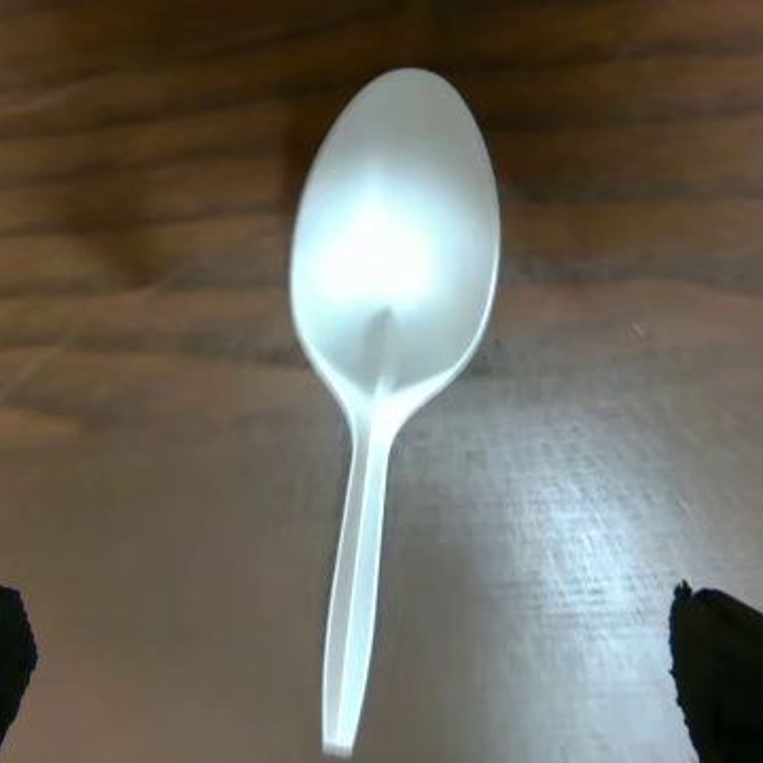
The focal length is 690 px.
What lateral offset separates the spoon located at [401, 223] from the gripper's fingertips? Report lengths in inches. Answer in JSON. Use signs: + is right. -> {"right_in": 0.5}
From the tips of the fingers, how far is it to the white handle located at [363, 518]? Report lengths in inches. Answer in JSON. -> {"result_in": 2.4}
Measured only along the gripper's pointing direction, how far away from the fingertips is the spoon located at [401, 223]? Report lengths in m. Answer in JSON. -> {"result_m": 0.053}
